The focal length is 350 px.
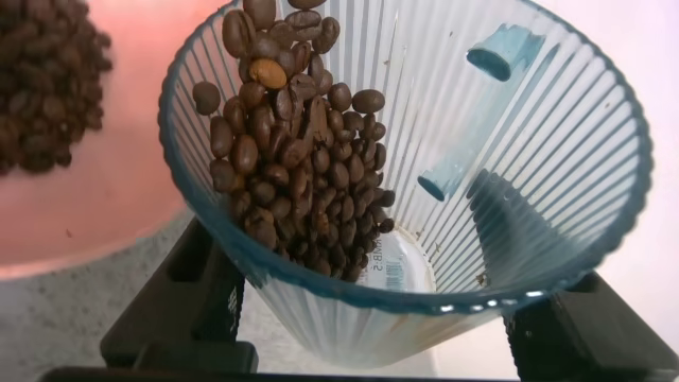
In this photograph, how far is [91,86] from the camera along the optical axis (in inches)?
5.48

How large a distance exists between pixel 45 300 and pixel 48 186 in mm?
58

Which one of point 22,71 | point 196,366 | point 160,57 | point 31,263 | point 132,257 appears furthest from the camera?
point 132,257

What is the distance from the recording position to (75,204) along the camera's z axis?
12.0 cm

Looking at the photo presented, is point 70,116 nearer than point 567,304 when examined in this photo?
No

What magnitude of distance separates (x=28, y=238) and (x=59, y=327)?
7.8cm

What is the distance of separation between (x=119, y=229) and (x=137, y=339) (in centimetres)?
5.7

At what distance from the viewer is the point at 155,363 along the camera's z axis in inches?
2.38

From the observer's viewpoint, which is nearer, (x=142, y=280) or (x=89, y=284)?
(x=89, y=284)

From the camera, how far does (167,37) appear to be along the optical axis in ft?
0.486

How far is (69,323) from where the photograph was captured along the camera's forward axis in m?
0.155

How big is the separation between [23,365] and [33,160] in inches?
3.42

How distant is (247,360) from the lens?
64 mm

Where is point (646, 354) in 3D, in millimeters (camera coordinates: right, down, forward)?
(61, 31, 67)

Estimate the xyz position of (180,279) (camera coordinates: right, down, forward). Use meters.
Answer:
(-0.036, 0.019, 0.079)

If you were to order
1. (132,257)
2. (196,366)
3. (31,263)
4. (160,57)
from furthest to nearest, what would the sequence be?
(132,257)
(160,57)
(31,263)
(196,366)

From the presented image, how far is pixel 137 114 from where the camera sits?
0.148 m

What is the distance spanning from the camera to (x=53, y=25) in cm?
12.7

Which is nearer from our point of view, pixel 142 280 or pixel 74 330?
pixel 74 330

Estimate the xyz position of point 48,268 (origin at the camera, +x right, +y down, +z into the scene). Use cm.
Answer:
(-7.4, 1.9, 8.7)

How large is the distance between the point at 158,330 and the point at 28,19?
12.7 cm

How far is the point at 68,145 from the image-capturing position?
0.134 m

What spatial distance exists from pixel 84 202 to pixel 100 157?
0.081 feet
